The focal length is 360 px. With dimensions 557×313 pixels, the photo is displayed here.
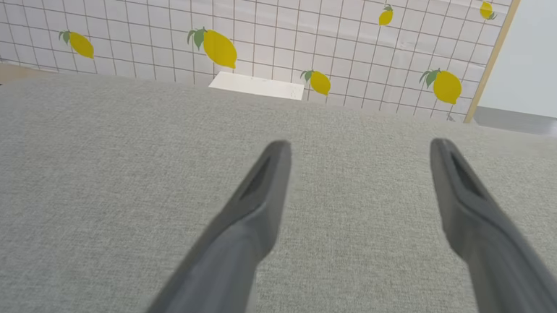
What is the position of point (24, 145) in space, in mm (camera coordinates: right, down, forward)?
(-196, -10, 310)

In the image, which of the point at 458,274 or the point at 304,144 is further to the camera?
the point at 304,144

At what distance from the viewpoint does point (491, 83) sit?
0.997 meters

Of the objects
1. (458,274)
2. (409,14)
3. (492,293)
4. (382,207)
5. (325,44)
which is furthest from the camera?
(325,44)

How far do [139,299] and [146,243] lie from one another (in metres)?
0.036

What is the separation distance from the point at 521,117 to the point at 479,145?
0.927 m

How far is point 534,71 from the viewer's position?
95.5 centimetres

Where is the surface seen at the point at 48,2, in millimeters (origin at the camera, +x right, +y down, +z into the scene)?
(-527, -357, 875)

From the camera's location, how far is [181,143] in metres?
0.315

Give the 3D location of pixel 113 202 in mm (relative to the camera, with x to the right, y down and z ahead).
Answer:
(-107, 30, 259)

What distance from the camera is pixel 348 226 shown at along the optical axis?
0.245 m

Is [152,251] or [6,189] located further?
[6,189]

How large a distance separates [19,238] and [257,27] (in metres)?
0.707

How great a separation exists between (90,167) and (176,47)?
682 mm

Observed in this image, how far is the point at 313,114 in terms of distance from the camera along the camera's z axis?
1.244 feet

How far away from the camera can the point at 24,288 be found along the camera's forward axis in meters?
0.209

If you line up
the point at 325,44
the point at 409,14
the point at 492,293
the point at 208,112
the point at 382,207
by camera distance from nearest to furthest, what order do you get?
the point at 492,293 → the point at 382,207 → the point at 208,112 → the point at 409,14 → the point at 325,44

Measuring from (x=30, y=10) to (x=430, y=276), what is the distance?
1042 millimetres

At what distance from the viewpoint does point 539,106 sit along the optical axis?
3.353 feet

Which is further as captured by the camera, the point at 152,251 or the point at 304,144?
the point at 304,144

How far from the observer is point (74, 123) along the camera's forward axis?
33.7 cm

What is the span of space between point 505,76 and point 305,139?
3.165ft

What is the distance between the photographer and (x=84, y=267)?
0.717 feet
